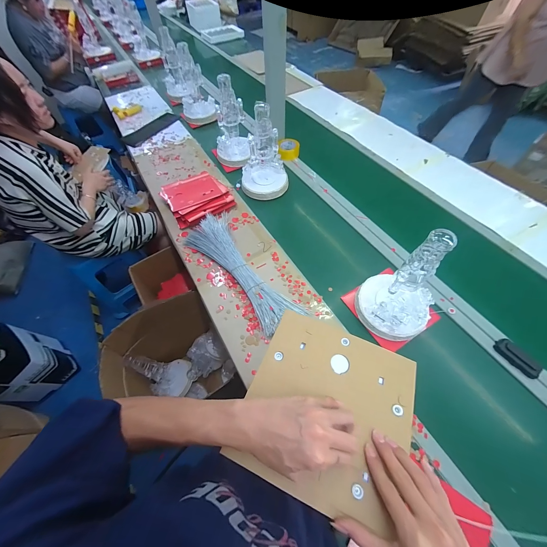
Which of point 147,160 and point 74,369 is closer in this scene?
point 147,160

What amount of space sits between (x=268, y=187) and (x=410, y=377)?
93.6cm

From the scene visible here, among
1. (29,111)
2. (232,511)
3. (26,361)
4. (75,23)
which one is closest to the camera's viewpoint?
(232,511)

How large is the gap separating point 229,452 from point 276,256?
0.658m

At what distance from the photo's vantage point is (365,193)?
1234 millimetres

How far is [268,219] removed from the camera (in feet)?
3.788

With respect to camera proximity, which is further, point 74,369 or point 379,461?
point 74,369

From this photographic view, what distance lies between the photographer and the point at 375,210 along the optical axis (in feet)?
4.014

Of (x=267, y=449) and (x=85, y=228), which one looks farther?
(x=85, y=228)

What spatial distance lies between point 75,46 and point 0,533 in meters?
2.832

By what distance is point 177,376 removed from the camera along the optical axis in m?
1.230

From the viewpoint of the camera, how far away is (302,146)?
1386 millimetres

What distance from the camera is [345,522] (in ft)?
0.839

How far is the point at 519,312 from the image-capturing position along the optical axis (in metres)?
1.028

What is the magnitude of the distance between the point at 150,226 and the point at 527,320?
6.021ft

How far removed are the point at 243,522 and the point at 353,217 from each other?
0.985 m

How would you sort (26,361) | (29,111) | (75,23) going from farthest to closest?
(75,23) → (26,361) → (29,111)

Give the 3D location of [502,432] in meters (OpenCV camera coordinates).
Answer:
(0.707, 0.490, 0.722)

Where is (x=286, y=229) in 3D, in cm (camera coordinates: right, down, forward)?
(6.5, -22.2, 117.9)

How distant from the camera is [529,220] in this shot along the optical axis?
37.43 inches

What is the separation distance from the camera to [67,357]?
142.6cm

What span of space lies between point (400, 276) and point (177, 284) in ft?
4.235

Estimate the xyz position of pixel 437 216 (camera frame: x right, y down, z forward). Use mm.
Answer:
(733, -255, 1043)
